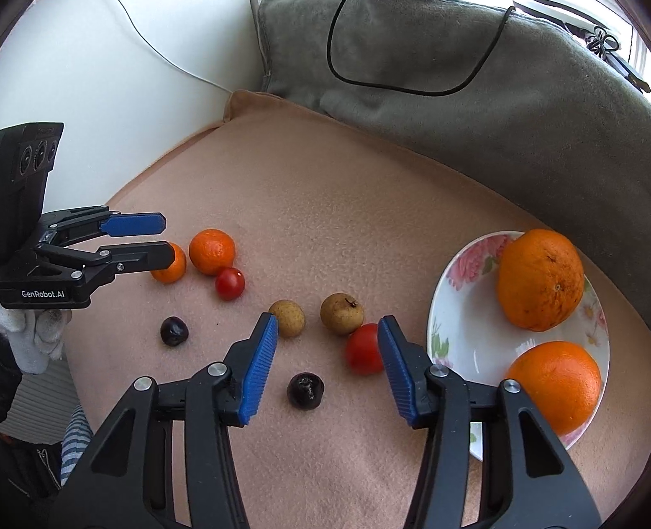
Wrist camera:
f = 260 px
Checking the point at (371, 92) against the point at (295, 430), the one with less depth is the point at (295, 430).
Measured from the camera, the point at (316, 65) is 27 cm away.
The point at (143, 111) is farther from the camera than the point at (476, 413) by 19 cm.
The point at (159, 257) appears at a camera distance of 14 cm.
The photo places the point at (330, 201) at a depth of 24 cm.
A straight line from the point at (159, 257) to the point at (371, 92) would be 26 cm long.
